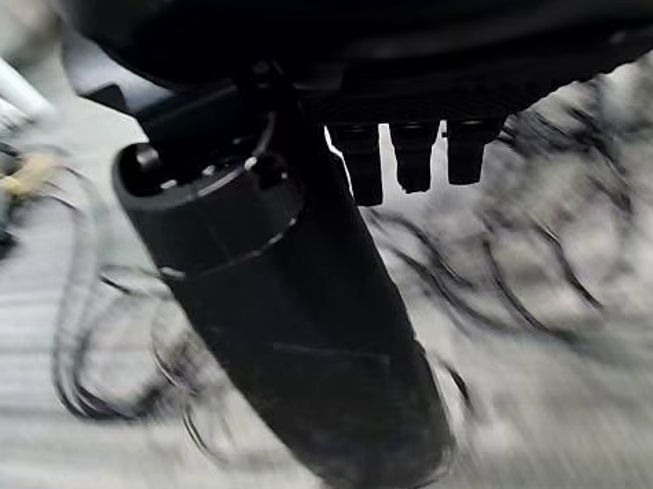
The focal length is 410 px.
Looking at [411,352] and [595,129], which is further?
[595,129]

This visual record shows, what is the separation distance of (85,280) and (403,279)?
398mm

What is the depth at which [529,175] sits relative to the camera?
13.52 inches

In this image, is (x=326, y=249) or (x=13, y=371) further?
(x=13, y=371)

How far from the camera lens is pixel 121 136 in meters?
0.719

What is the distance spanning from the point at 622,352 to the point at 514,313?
0.218 ft

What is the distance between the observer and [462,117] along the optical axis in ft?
0.227

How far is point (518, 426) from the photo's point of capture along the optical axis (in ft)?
0.845

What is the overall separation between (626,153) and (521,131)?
0.087 m

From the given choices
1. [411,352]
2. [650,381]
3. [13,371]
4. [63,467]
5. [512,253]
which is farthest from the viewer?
[13,371]

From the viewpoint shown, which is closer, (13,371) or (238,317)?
(238,317)

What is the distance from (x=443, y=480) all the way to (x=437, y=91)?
26.8cm

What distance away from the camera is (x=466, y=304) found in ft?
1.013

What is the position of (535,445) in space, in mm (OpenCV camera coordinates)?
(125, 121, 249)

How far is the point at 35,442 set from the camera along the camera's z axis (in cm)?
42.3

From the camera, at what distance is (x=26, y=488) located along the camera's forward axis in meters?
0.399

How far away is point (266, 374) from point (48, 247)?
0.653 meters

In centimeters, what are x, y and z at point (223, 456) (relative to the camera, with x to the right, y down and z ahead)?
(-7.7, 15.9, 33.1)

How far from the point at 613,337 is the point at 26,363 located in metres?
0.565

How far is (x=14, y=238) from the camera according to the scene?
66.8 cm

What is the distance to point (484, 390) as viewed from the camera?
276mm

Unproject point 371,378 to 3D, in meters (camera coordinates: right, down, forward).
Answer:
(0.009, 0.026, 0.082)

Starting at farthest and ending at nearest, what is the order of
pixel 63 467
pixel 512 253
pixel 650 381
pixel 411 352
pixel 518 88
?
pixel 63 467, pixel 512 253, pixel 650 381, pixel 411 352, pixel 518 88
